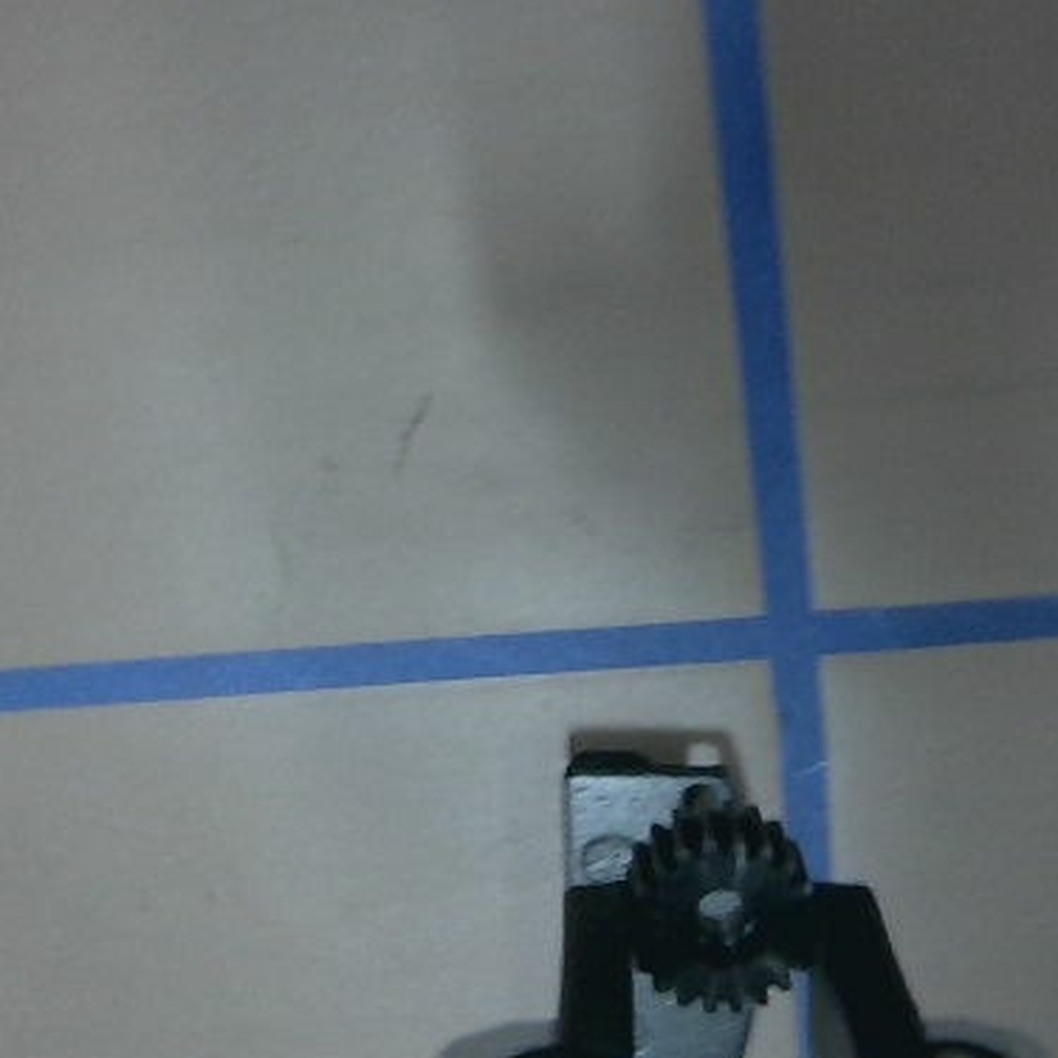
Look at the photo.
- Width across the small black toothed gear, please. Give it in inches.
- Roughly 0.7in.
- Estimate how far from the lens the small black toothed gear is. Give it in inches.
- Maybe 6.1in.
